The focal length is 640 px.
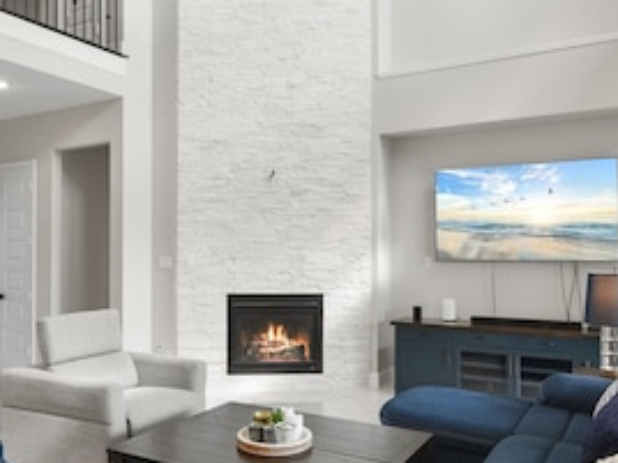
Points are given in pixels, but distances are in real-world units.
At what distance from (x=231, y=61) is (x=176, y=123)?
2.64 feet

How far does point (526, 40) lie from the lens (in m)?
5.89

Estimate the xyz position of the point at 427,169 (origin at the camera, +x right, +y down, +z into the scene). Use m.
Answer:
(1.17, -0.61, 6.40)

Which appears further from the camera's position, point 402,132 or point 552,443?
point 402,132

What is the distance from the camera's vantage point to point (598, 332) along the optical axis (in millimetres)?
5109

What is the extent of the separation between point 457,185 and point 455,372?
5.65ft

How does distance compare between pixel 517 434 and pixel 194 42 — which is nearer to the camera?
pixel 517 434

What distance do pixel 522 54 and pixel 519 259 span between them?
178cm

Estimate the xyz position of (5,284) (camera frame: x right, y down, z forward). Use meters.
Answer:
(-3.28, 0.57, 6.83)

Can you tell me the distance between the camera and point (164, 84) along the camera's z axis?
6.14 metres

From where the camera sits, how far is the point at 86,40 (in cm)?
560

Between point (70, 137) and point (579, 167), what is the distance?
4.76 meters

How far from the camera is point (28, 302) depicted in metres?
6.60

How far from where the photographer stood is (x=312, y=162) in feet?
20.4

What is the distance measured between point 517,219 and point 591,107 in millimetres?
1109

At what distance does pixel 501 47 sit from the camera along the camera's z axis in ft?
19.7

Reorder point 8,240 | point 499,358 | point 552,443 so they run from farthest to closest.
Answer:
1. point 8,240
2. point 499,358
3. point 552,443

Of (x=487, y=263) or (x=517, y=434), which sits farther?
(x=487, y=263)

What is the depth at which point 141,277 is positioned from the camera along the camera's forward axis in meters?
6.06

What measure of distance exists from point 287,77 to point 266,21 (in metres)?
0.57

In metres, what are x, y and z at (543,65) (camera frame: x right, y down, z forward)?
(1.98, -1.41, 5.55)

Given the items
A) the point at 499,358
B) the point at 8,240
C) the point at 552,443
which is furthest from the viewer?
the point at 8,240

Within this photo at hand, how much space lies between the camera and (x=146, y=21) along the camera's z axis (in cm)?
624
